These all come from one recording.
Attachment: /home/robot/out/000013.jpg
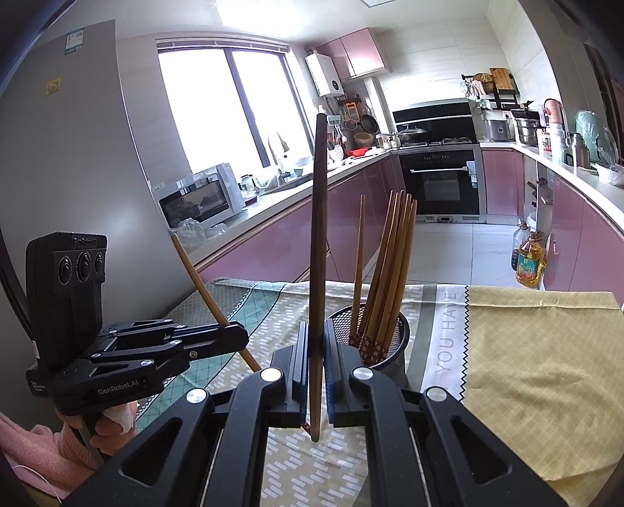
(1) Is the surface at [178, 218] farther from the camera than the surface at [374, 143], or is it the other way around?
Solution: That's the surface at [374, 143].
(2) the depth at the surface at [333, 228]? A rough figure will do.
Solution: It's about 1388 mm away.
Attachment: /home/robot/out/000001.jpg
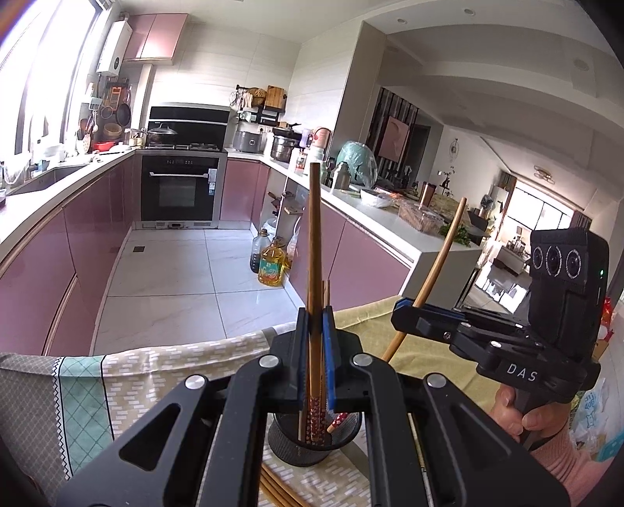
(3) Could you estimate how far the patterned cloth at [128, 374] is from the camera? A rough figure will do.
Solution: Roughly 224 mm.
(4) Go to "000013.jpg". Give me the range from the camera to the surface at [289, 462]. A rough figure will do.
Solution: Close to 196 mm.
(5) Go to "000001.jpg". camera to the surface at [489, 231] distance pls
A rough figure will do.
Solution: Depth: 5222 mm.
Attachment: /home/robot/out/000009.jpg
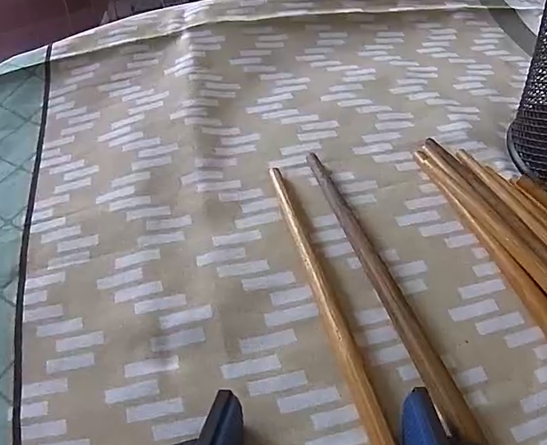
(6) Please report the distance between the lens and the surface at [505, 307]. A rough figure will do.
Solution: Approximately 146 mm.
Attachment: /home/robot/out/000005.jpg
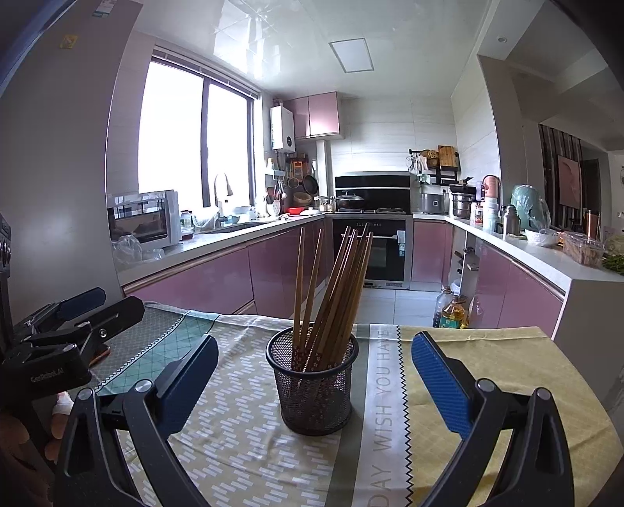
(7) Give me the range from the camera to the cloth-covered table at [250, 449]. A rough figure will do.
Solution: About 194 mm.
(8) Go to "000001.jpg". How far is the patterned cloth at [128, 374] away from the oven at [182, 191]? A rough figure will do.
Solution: That's roughly 2159 mm.
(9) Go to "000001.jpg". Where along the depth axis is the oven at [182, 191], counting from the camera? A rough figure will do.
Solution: Depth: 1987 mm.
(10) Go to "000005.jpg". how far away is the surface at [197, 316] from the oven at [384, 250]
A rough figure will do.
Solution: They're about 2165 mm apart.
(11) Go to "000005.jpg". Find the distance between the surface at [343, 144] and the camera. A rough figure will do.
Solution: 2693 mm or so.
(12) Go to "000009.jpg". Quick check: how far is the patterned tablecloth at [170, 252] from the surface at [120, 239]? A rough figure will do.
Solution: They're about 21 mm apart.
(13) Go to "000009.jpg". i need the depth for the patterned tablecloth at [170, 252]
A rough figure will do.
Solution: Looks like 169 mm.
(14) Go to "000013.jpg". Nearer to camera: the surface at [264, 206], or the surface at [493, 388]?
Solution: the surface at [493, 388]
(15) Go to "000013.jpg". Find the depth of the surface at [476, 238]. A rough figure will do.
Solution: 1741 mm.
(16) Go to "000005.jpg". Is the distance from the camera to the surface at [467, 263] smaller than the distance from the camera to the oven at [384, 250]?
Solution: Yes
